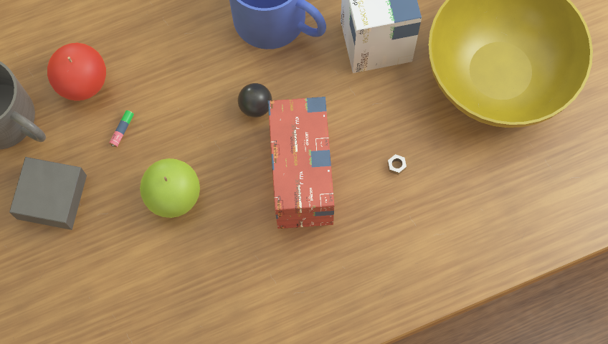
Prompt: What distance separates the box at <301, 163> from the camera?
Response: 1.14 m

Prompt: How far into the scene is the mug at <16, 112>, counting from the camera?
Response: 1.18 m

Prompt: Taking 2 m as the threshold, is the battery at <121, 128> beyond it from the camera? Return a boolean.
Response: false

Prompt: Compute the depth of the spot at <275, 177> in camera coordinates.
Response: 1.13 m

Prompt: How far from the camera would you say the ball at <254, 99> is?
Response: 1.21 m

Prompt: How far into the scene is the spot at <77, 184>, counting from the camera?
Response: 1.19 m

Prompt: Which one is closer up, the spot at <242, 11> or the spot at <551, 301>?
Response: the spot at <242, 11>

